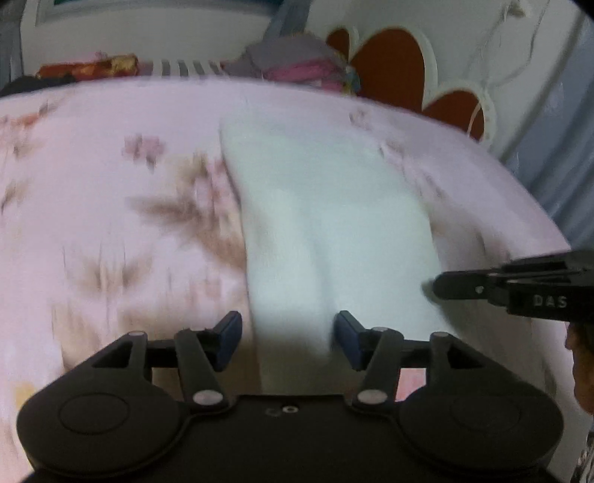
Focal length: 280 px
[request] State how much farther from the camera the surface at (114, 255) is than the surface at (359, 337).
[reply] 0.05 metres
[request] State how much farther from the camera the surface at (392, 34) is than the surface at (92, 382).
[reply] 1.07 metres
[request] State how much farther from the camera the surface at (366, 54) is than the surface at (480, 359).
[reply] 1.23 metres
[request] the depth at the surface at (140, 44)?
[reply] 1.16 metres
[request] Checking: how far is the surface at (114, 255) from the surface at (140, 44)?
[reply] 1.77 metres
